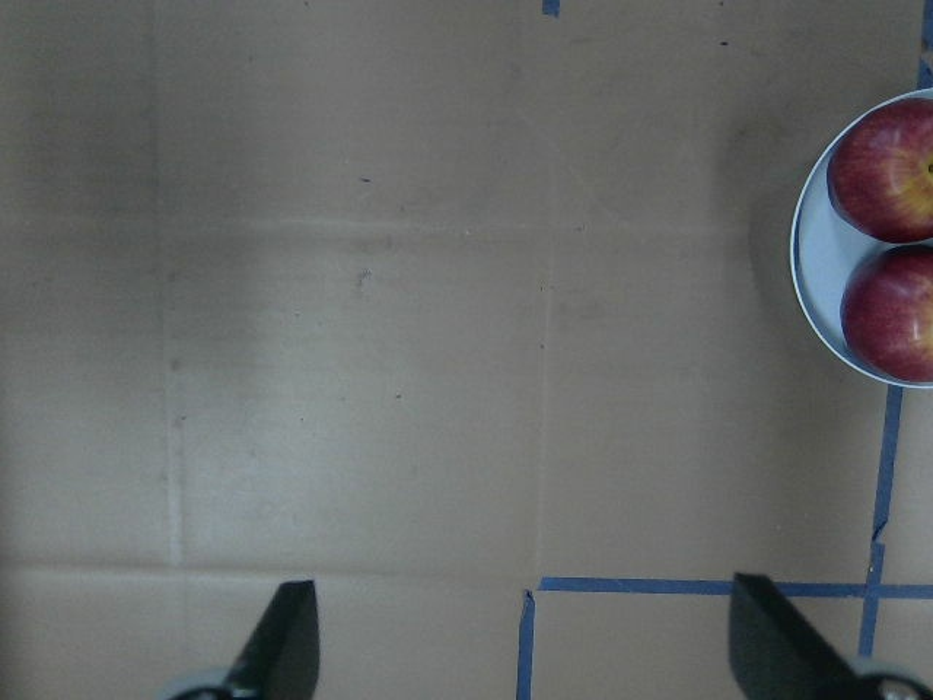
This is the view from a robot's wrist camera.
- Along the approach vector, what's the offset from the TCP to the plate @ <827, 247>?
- 0.276 m
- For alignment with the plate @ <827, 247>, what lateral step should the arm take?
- 0.214 m to the right
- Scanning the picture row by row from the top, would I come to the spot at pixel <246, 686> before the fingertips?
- no
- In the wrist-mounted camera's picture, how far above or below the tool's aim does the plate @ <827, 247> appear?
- 0.098 m up
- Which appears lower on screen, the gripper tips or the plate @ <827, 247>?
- the gripper tips
